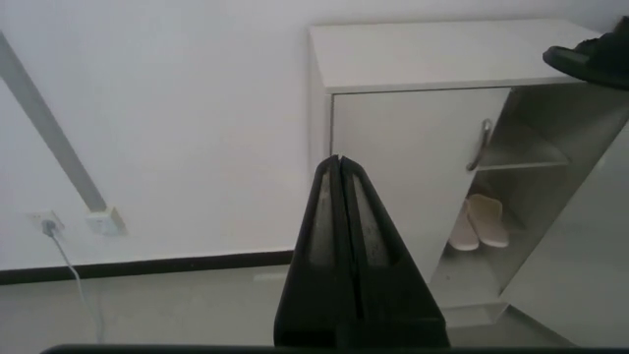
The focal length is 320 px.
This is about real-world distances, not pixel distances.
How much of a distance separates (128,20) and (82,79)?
6.07 inches

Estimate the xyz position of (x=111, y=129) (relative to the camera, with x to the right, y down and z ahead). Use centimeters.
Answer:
(-42.3, -11.0, 66.9)

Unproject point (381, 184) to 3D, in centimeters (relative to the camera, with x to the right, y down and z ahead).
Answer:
(9.9, 0.4, 47.4)

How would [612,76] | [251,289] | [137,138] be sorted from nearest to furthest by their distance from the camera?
[612,76] < [137,138] < [251,289]

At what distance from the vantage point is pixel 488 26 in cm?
56.9

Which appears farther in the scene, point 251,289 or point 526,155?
point 251,289

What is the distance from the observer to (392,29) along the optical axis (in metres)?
0.55

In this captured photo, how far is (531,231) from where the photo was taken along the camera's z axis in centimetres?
70.6

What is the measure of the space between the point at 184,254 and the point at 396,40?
0.81 meters

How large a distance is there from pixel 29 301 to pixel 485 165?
1237 millimetres

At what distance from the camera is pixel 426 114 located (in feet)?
1.33

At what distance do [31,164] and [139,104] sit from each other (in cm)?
30.4

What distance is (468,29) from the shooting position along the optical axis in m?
0.55

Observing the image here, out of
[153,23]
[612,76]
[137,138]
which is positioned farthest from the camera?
[137,138]

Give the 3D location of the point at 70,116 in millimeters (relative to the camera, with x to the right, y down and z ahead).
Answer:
(-491, -131, 644)

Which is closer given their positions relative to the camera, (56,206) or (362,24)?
(362,24)

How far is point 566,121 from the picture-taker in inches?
23.60

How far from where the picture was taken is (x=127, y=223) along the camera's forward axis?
2.785ft

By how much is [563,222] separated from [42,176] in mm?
1104

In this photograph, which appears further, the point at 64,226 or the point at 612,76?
the point at 64,226

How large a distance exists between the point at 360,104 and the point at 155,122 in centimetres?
48.1

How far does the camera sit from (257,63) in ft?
2.01

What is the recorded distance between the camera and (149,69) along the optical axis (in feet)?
1.97
